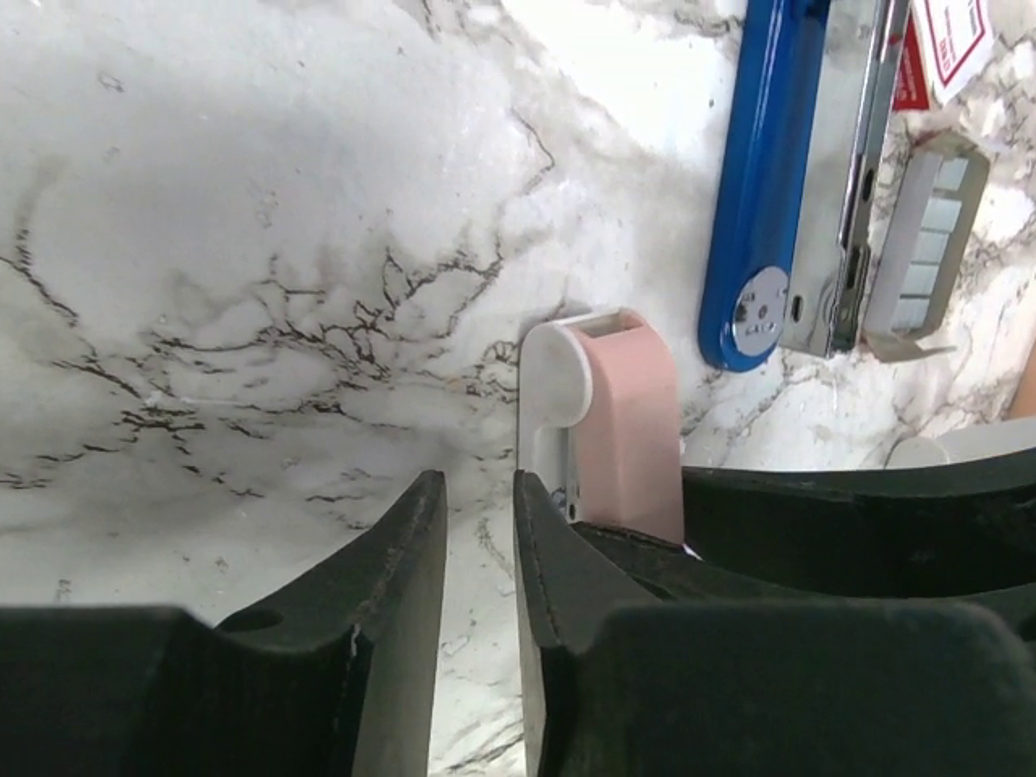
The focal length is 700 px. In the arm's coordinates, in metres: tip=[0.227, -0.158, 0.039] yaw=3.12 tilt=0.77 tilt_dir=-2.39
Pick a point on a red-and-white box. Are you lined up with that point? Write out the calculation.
Red-and-white box: at (947, 47)
Where the gripper would land if lowered straight down: (413, 439)
Gap right in the picture ~ 0.182 m
Gap up in the picture ~ 0.097 m
Picture right, in the arm's axes = (cos(yaw), sin(yaw)) = (cos(3.12), sin(3.12)) = (-1.000, 0.022)
Picture up, in the arm's axes = (-sin(yaw), cos(yaw)) = (-0.022, -1.000)
Move = gap right * picture right + gap up * picture up = 0.182 * (-1.000, 0.022) + 0.097 * (-0.022, -1.000) = (-0.184, -0.093) m
New position = tip + move = (0.227, -0.158) + (-0.184, -0.093) = (0.043, -0.251) m
Length of the move = sqrt((-0.184)**2 + (-0.093)**2) = 0.206 m
Lined up (within 0.02 m)? 0.206 >= 0.02, so no
